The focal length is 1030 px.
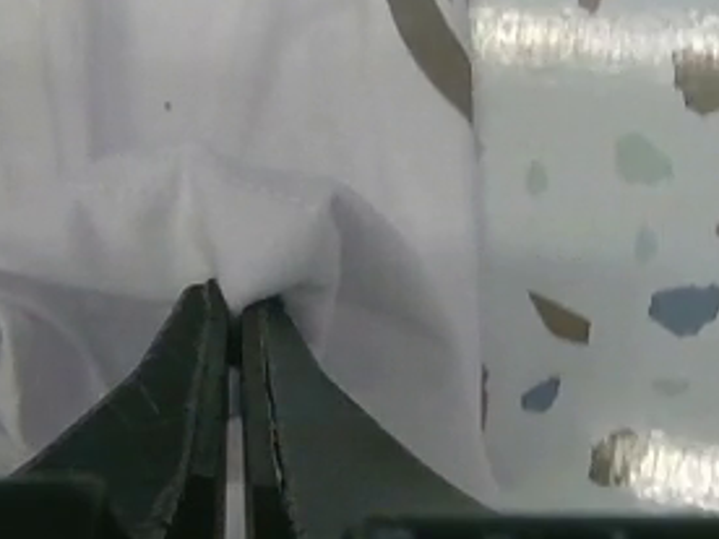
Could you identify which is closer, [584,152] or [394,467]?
[394,467]

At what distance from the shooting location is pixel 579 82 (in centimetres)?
26.4

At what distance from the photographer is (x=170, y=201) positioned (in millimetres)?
143

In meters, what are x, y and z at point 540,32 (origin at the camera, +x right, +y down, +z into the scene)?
(0.046, -0.061, 0.263)

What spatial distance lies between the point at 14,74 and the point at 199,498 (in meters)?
0.224

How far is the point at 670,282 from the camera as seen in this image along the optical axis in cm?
26.7

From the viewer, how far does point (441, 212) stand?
0.270m

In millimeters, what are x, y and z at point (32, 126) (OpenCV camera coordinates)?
(-91, -40, 276)

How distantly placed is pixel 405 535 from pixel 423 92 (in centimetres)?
24.0

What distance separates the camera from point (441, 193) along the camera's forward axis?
10.60 inches

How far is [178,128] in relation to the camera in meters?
0.273

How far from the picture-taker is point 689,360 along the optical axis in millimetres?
269

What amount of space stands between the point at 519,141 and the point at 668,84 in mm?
39

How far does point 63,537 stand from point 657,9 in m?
0.252

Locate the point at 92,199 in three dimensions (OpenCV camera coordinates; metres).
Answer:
(-0.038, -0.010, 0.143)

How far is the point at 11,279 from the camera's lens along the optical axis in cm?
14.4

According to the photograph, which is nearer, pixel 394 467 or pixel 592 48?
pixel 394 467

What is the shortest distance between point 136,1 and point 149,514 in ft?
0.729

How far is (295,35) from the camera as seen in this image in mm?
268

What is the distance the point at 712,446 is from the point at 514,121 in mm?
95

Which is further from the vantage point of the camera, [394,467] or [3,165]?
[3,165]

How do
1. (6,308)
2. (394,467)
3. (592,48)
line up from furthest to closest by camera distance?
(592,48) → (6,308) → (394,467)

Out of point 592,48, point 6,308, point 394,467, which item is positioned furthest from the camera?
point 592,48
